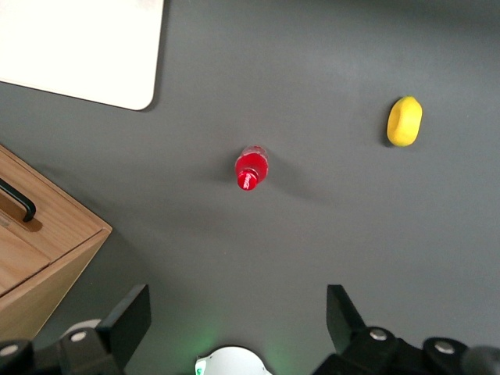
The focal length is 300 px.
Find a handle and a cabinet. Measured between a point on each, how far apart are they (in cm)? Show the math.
Handle: pixel (28, 206), depth ≈ 49.2 cm
Cabinet: pixel (47, 243), depth ≈ 49.9 cm
Difference across the image ≈ 6.7 cm
Depth difference = 49.9 - 49.2 = 0.7 cm
Total distance = sqrt(difference across the image^2 + depth difference^2) = sqrt(6.7^2 + 0.7^2) = 6.7 cm
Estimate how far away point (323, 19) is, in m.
0.512
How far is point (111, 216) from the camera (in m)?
0.639
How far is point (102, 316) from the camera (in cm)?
71.1
